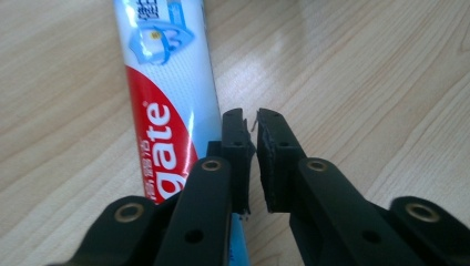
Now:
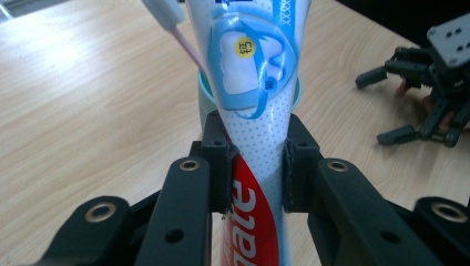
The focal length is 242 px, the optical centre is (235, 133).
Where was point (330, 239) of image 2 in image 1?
on the gripper
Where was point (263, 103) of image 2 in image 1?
moved
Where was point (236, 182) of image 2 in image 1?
moved
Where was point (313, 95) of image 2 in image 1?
out of view
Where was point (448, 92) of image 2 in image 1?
out of view
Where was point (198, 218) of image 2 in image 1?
on the gripper
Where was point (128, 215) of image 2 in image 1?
on the gripper
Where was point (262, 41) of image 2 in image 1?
moved
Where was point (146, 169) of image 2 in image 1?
out of view
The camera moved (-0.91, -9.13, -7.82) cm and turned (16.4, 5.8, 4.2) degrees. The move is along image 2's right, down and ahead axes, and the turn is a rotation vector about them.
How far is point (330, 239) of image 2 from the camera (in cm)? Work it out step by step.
Match in image 1: it moves with the camera, so can't triangulate
Depth ≈ 6.8 cm
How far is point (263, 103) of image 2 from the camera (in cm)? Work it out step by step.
Match in image 1: it moved, so can't triangulate
Depth ≈ 7.9 cm
